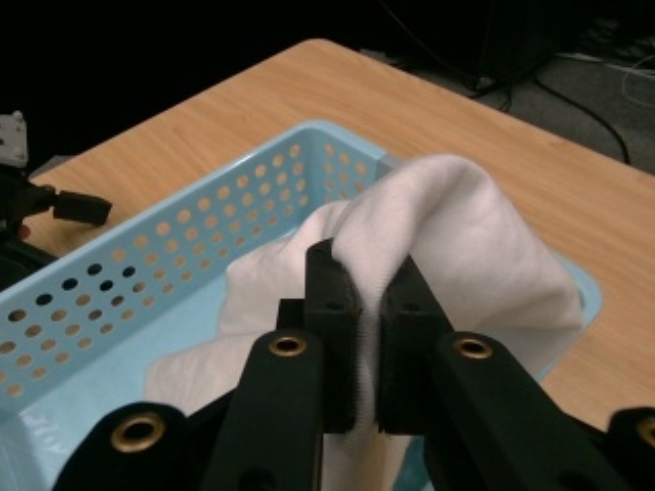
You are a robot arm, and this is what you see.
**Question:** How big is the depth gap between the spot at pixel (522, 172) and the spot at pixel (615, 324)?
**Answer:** By about 0.095 m.

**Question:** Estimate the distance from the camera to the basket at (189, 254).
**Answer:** Approximately 0.291 m.

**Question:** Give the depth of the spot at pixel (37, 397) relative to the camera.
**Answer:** It's roughly 0.266 m from the lens.

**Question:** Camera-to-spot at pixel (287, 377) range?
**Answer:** About 0.063 m from the camera.

